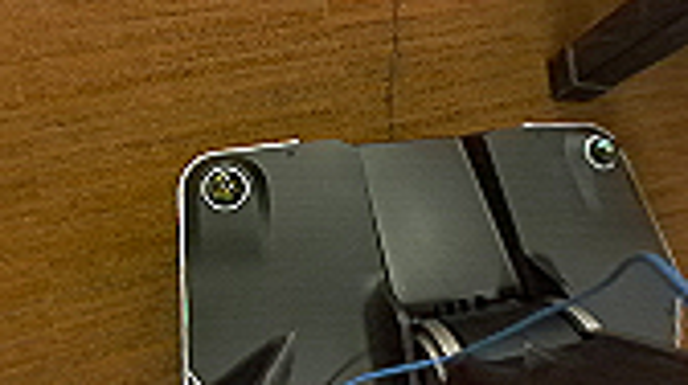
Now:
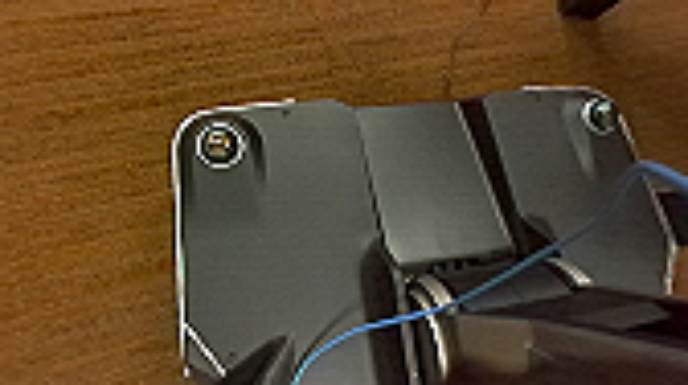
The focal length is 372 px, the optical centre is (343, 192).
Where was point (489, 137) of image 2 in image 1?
[493, 176]
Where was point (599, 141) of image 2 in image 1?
[602, 178]
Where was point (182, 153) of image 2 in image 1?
[187, 195]
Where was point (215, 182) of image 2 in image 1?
[219, 224]
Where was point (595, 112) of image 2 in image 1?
[596, 149]
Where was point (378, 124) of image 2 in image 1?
[382, 162]
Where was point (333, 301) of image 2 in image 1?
[338, 345]
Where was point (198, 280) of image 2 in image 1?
[202, 325]
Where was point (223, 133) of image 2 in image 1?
[227, 174]
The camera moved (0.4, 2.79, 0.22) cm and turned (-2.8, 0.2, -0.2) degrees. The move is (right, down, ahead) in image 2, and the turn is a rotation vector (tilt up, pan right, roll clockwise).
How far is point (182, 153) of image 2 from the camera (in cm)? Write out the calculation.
Same point in image 1: (187, 195)
Lens distortion: small
With the camera's turn undone = (187, 195) rotated by (2.8, -0.2, 0.2) degrees = (185, 176)
Parallax in y = 176 - 153 = 23 px
Pixels from centre = 176 - 192 = -16 px
Depth = (focal length * move down - pixels from centre * move ahead) / parallax = (372 * 2.79 - (-16) * 0.22) / 23 = (1037.88 - (-3.52)) / 23 = 1041.4 / 23 = 45.3 cm
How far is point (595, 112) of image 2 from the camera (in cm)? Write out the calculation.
Same point in image 1: (596, 149)
Lens distortion: small
With the camera's turn undone = (596, 149) rotated by (2.8, -0.2, 0.2) degrees = (596, 131)
Parallax in y = 131 - 112 = 19 px
Pixels from centre = 131 - 192 = -61 px
Depth = (focal length * move down - pixels from centre * move ahead) / parallax = (372 * 2.79 - (-61) * 0.22) / 19 = (1037.88 - (-13.42)) / 19 = 1051.3 / 19 = 55.3 cm
